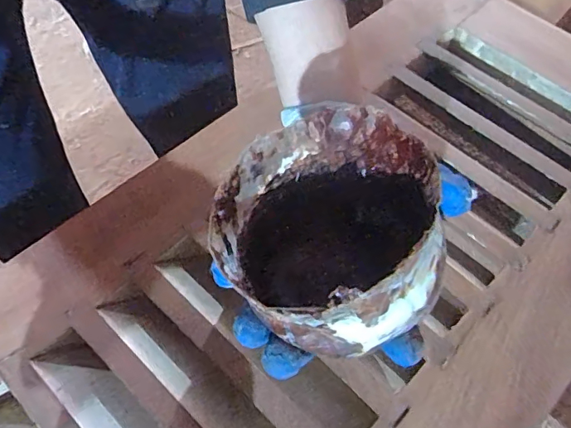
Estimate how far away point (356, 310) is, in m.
0.174
